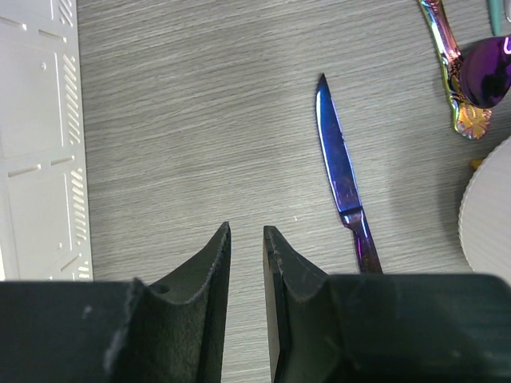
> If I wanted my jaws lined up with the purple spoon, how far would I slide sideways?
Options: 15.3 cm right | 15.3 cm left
15.3 cm right
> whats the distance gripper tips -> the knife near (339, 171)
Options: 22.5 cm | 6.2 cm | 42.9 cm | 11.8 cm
11.8 cm
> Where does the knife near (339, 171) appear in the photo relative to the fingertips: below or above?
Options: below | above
above
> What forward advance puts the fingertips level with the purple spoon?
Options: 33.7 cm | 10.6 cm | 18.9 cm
10.6 cm
